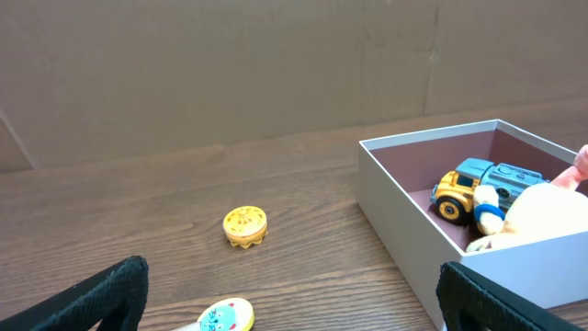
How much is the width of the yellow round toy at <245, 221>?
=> 47 mm
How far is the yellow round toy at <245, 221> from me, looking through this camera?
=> 348 mm
